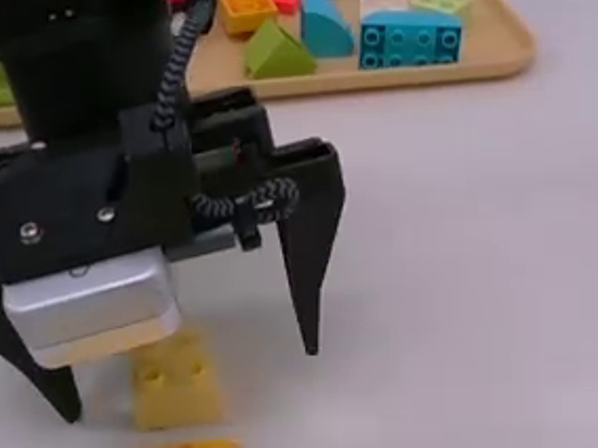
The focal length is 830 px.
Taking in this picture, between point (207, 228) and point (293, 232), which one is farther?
point (293, 232)

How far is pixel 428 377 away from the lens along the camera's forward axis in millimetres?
337

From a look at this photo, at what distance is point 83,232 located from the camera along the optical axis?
214 millimetres

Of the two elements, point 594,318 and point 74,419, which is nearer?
point 74,419

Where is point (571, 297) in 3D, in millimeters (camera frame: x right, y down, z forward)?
(123, 34, 376)

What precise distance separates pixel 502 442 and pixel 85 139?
0.614ft

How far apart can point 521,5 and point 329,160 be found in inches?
16.68

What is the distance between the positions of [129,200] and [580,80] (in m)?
0.41

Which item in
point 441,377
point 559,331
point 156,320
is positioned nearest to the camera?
point 156,320

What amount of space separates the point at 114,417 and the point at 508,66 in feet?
1.14

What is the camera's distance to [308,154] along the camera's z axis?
0.28m

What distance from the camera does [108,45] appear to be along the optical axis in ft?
0.83

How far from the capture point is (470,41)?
0.58 meters

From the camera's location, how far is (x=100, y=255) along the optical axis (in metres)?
0.21

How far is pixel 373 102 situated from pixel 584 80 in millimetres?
138

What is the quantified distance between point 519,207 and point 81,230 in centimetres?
27.8

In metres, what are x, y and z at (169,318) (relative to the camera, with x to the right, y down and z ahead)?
(-0.034, 0.025, 0.217)

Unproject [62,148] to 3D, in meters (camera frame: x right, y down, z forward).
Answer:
(-0.074, -0.023, 0.262)

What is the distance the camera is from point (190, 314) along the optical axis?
367mm

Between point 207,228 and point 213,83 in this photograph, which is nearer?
point 207,228

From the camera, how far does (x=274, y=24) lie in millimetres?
531

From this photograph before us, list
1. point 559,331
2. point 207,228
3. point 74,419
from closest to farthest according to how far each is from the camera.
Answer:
point 207,228 < point 74,419 < point 559,331

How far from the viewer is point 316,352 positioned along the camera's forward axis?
32.4 cm
